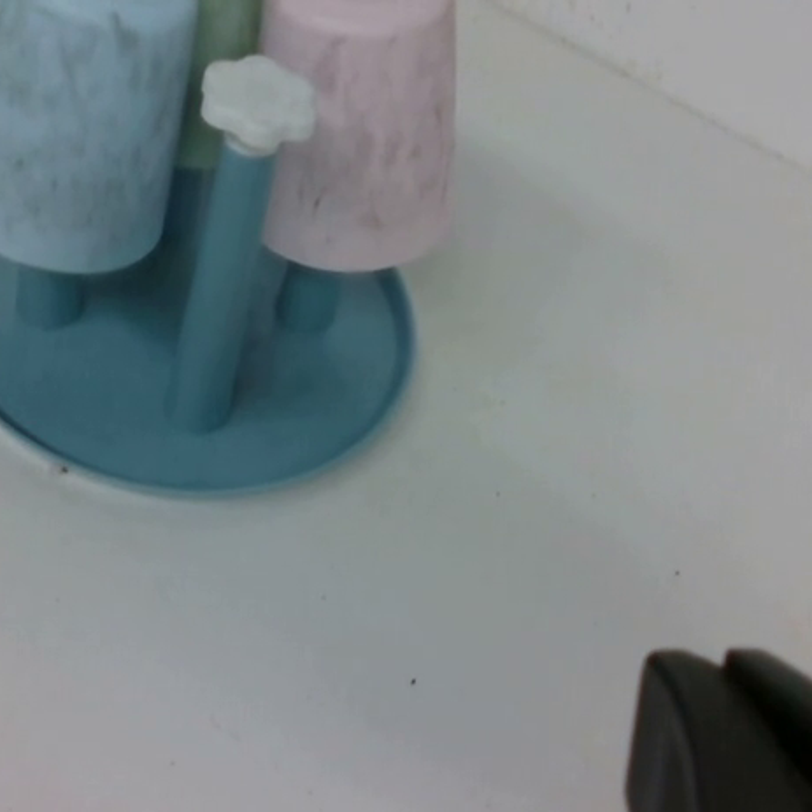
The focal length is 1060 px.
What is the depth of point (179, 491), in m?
0.366
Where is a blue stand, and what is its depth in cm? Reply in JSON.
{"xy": [104, 413], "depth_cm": 38.3}
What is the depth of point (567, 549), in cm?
39.5
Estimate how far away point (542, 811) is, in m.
0.335
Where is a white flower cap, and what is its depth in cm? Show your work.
Location: (258, 100)
Opposite edges: (200, 105), (314, 105)
Span in pixels = 314 − 200 = 114 px
Physical span ≈ 3.1 cm
Depth = focal length × physical span ÷ span in pixels = 1060 × 3.1 ÷ 114 = 28.8 cm
